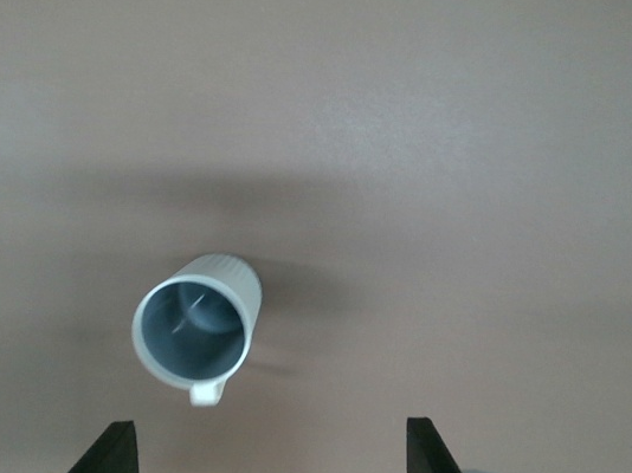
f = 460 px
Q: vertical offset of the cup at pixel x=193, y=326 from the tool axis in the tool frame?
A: down 28 mm
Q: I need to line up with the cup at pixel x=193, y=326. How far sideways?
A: left 84 mm
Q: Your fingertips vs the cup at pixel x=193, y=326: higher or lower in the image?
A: lower
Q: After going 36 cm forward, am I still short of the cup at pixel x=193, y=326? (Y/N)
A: N
